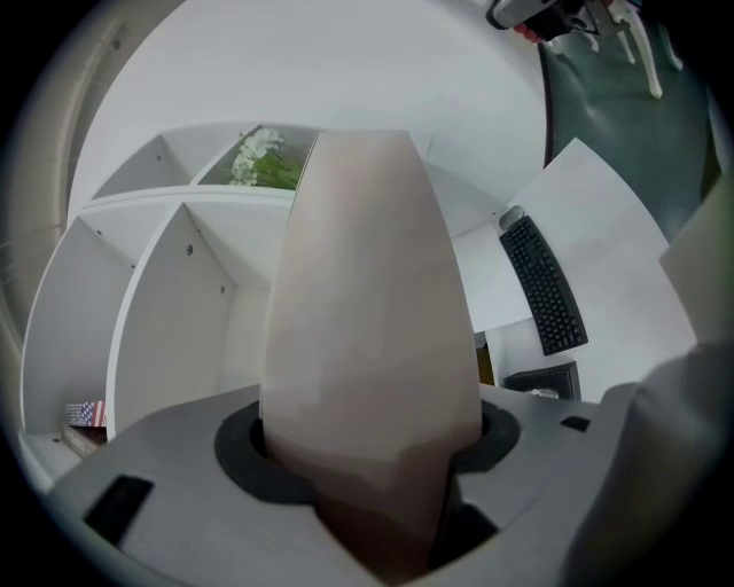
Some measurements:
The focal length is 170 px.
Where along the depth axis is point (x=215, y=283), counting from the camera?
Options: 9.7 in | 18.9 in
9.7 in
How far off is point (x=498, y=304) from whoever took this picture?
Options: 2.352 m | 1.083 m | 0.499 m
0.499 m
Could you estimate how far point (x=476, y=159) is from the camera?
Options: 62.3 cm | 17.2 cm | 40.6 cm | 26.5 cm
40.6 cm
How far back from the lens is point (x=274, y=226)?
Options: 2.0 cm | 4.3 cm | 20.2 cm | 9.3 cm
20.2 cm
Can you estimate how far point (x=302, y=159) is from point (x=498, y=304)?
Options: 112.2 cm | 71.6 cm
71.6 cm
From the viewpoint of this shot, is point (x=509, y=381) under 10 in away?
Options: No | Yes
No
